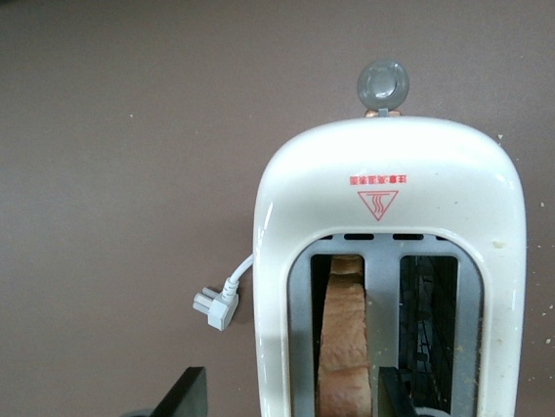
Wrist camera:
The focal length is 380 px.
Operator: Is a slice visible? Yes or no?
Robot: Yes.
